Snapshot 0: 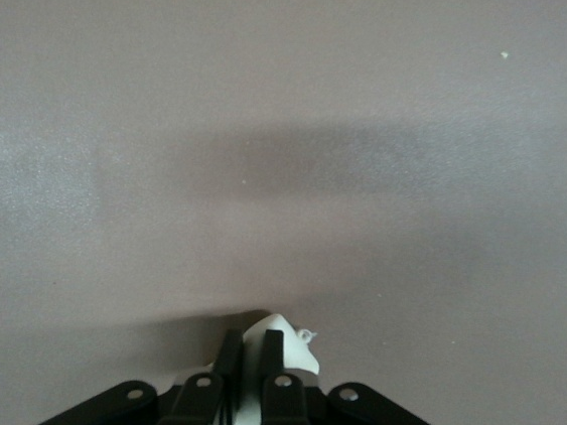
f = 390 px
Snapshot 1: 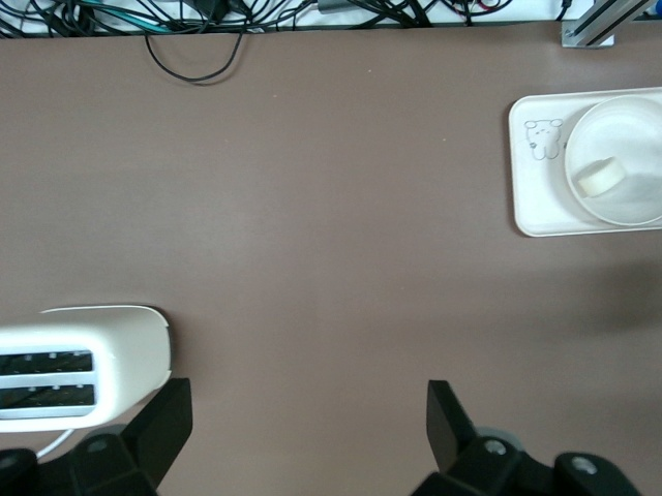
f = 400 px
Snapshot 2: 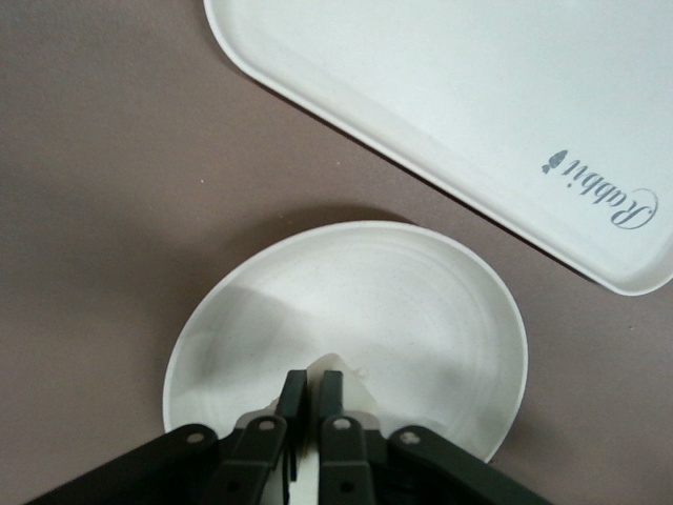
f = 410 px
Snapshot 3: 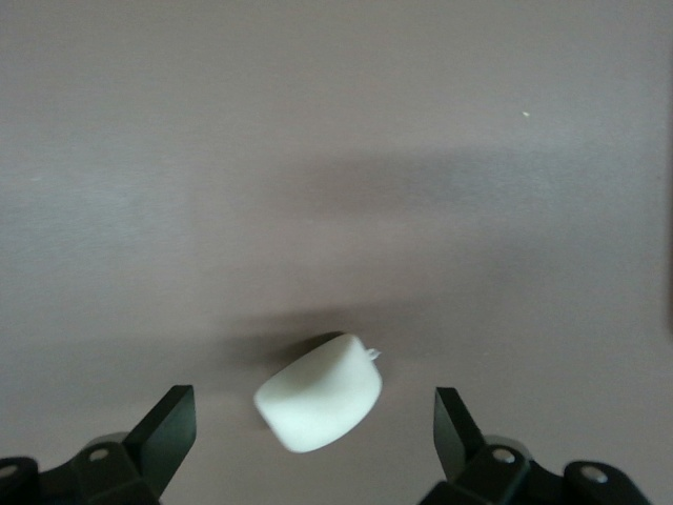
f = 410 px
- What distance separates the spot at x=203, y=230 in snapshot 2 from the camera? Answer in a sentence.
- The camera is 197 mm from the spot at x=203, y=230 in snapshot 2.
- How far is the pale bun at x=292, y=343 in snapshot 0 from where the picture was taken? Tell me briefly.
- 166 mm from the camera.
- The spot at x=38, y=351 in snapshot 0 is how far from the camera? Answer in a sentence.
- I'd say 162 mm.
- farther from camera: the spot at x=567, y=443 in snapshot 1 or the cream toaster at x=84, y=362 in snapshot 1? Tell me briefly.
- The spot at x=567, y=443 in snapshot 1, I'd say.
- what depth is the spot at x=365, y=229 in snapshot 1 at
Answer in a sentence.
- That's 637 mm.
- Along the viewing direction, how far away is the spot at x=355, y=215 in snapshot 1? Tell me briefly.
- Maybe 637 mm.
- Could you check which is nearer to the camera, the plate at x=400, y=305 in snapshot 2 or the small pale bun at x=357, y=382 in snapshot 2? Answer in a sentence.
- It's the small pale bun.
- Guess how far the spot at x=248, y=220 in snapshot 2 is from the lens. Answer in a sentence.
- Its depth is about 201 mm.
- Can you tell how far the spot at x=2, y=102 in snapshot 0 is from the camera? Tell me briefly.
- Somewhere near 152 mm.
